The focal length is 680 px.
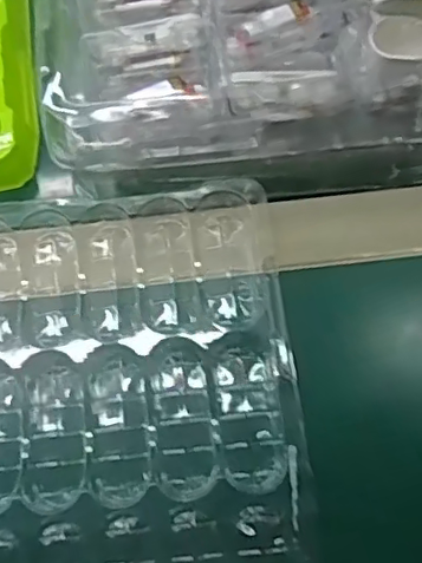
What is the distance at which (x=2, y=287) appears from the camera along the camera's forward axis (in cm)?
36.9

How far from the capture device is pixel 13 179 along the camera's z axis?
1.284 feet

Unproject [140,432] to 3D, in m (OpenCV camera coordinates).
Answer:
(-0.036, 0.075, 0.345)

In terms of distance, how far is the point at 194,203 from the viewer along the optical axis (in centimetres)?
36.2

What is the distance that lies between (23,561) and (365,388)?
37.6cm

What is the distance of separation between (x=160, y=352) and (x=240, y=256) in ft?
0.22

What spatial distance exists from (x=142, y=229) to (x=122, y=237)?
0.040 feet

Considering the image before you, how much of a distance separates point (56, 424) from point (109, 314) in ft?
0.20

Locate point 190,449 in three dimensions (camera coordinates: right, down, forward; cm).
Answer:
(-1.0, 8.2, 34.2)

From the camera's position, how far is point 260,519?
1.087ft

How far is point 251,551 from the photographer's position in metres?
0.33

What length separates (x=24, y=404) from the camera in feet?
1.15

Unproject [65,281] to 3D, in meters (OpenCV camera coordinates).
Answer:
(-0.079, -0.001, 0.370)

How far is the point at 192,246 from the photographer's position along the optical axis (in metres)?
0.37

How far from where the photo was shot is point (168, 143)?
0.36 meters

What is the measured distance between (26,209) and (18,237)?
0.87 inches

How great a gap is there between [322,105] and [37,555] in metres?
0.27

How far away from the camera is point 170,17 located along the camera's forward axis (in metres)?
0.38
